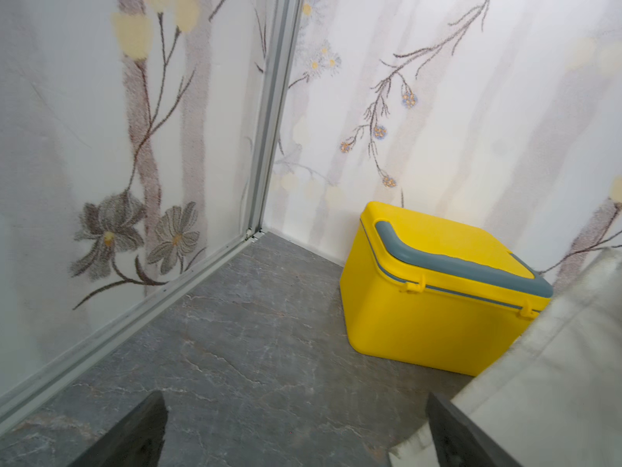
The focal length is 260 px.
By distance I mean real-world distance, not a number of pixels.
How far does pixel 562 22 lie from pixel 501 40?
2.40 inches

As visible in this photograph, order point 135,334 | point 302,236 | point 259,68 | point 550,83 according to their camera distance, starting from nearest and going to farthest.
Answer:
point 135,334
point 550,83
point 259,68
point 302,236

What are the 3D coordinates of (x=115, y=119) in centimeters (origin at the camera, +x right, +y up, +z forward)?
(-21.1, 11.5, 26.6)

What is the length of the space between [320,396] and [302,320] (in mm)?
92

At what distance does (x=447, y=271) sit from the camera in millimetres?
288

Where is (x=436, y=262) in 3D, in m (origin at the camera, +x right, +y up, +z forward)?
(0.135, -0.029, 0.290)

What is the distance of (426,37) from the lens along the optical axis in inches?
14.69

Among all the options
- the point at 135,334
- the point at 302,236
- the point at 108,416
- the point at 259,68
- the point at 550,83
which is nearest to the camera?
the point at 108,416

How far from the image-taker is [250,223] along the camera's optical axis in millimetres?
532

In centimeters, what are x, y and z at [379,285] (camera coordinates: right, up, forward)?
(7.8, -5.6, 30.7)

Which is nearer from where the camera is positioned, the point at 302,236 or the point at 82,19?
the point at 82,19

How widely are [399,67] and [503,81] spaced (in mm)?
139

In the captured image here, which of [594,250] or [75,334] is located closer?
[75,334]

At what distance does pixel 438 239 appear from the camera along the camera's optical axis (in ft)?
1.114

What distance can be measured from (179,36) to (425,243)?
372 mm

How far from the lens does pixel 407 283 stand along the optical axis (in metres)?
0.290

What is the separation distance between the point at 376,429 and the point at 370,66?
0.450 meters

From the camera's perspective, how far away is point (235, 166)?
478 mm

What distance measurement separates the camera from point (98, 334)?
25.0 cm

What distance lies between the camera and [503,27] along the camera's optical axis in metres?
0.348

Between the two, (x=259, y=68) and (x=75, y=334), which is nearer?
(x=75, y=334)

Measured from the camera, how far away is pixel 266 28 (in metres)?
0.413

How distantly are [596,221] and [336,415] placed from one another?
0.465m
